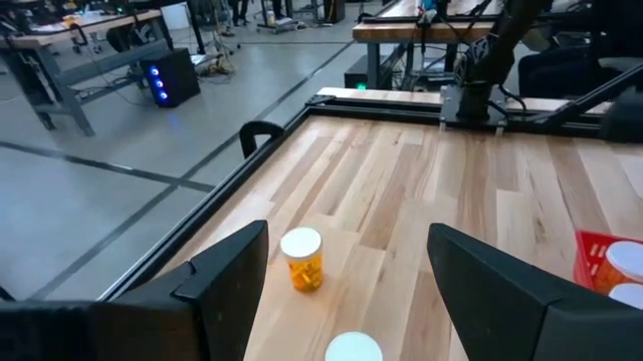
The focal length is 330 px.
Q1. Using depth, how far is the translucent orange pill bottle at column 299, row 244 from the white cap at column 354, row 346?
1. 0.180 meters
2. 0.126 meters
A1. 2

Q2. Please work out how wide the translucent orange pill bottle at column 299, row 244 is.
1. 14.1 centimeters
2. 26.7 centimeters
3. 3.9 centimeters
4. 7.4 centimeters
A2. 3

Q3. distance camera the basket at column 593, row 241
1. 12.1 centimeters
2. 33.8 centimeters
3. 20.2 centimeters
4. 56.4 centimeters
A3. 2

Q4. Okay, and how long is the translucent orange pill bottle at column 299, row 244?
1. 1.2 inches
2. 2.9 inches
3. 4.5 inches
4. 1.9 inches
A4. 2

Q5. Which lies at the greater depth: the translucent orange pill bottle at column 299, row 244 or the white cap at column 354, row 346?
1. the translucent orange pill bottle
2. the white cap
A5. 1

